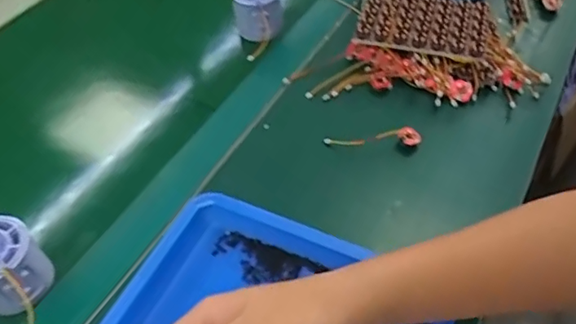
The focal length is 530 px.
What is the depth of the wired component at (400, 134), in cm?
48.0
